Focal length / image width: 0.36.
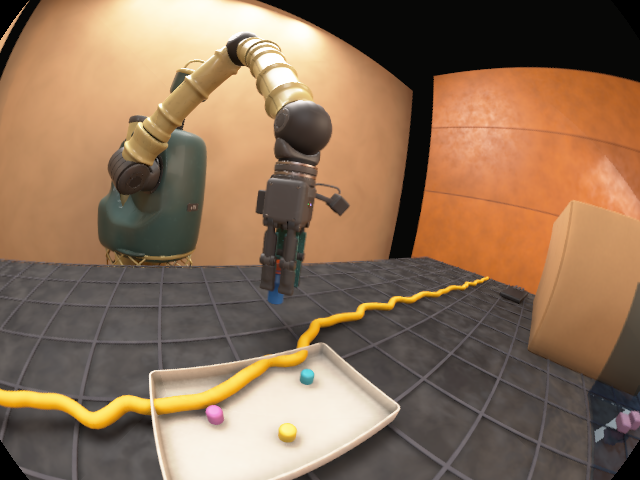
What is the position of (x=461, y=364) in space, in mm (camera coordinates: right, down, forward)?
(230, 202, 280)

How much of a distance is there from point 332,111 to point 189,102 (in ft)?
4.328

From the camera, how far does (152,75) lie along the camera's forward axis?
0.809m

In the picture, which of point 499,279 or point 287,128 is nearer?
point 287,128

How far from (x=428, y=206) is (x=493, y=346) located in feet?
5.478

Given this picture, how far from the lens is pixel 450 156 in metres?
1.606

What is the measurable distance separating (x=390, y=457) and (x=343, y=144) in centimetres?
184.2

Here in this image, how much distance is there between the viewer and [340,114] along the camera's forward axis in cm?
161.1

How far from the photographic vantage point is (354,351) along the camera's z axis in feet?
1.001

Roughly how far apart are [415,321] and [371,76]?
2.115 metres

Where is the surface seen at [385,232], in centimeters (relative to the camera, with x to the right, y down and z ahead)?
(66.7, -7.6, 225.1)

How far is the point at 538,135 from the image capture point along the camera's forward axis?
963 mm

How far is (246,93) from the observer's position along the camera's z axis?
3.867 ft

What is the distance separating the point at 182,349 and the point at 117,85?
1.480 metres

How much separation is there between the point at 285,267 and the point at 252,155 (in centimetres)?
122.2

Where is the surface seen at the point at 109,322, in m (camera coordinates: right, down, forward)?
(-0.316, 0.124, 0.220)

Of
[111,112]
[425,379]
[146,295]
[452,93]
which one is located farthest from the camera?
[452,93]

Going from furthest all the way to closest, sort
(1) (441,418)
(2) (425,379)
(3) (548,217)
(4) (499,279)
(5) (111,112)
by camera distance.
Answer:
1. (4) (499,279)
2. (3) (548,217)
3. (5) (111,112)
4. (2) (425,379)
5. (1) (441,418)

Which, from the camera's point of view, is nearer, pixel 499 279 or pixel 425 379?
pixel 425 379

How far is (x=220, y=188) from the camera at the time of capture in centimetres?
126.3

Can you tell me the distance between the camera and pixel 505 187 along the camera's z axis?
1.242m

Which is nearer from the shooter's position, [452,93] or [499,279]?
[499,279]

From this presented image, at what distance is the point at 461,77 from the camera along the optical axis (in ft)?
4.579
